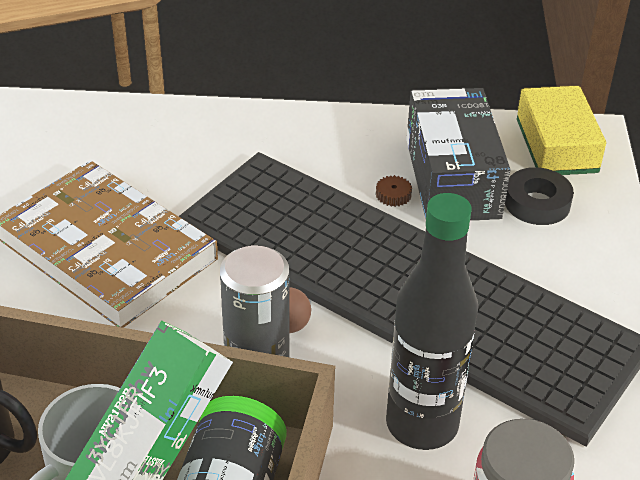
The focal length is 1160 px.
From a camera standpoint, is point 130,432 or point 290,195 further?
point 290,195

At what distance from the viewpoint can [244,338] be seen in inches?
35.49

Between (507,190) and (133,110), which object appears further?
(133,110)

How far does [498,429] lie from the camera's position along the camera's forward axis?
0.816m

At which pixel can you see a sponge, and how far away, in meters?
[561, 130], 1.169 meters

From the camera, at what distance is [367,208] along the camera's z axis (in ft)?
3.662

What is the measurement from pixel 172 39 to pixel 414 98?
1.764m

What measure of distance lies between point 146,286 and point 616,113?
1854 millimetres

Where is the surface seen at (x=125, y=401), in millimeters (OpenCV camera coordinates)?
(-130, 108, 774)

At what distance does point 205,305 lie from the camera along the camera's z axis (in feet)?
3.402

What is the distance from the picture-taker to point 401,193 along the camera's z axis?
3.734 feet

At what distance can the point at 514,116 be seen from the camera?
1.253m

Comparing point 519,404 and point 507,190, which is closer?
point 519,404

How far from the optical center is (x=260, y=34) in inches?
112.47

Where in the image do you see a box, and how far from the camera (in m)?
(458, 149), 1.106 m

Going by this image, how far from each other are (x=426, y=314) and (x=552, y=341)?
20.6 centimetres

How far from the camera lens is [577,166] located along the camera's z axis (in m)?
1.174

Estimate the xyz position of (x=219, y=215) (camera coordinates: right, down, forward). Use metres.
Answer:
(-0.096, -0.023, 1.104)

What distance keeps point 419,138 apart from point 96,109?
0.358 meters
